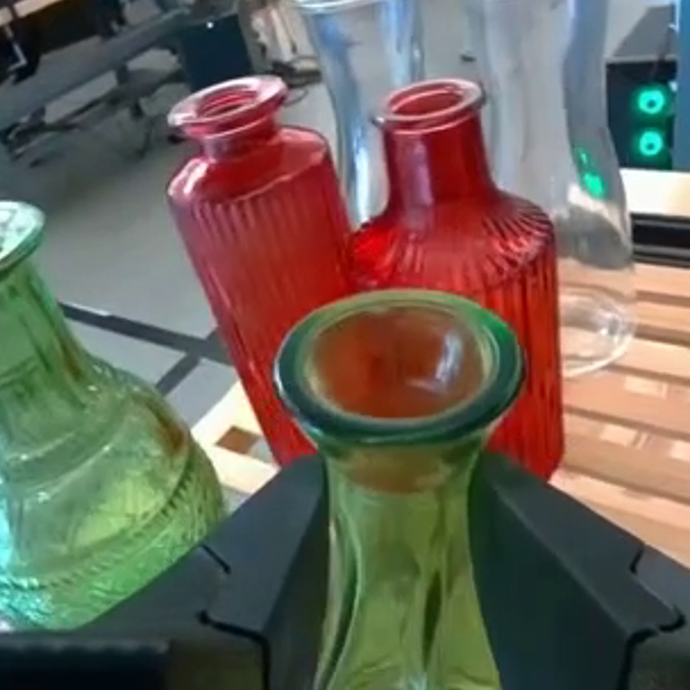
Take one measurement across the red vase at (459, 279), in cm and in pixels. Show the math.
True span ≈ 5.6 cm
Endpoints: (357, 284), (555, 276)
Span in pixels = √((555 - 357)² + (284 - 276)²) = 198 px
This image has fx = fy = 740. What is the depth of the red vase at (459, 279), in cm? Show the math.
Distance from the camera = focal length · true span / span in pixels = 740 · 5.6 / 198 = 20.9 cm
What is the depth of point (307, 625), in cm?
7.8
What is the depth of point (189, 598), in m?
0.06
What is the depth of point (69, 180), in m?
3.62
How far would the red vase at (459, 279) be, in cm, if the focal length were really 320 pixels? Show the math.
Distance from the camera = focal length · true span / span in pixels = 320 · 5.6 / 198 = 9.1 cm
